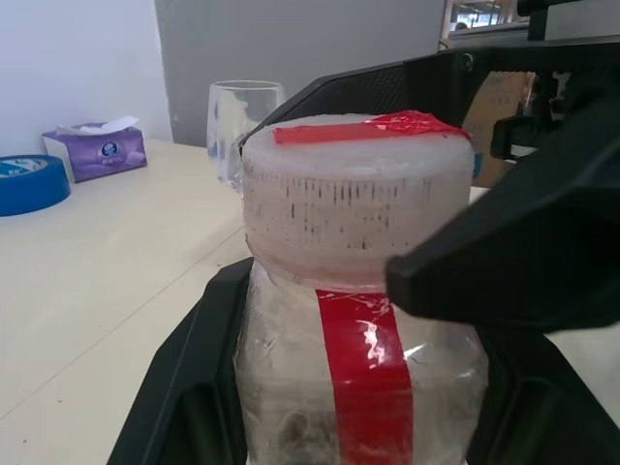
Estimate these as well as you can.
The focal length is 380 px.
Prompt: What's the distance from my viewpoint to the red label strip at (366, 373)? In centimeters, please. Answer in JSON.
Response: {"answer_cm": 5.7}

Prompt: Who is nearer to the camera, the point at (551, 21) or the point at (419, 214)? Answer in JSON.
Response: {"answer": "point at (419, 214)"}

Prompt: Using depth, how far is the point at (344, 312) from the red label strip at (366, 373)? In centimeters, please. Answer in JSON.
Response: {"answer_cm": 1.0}

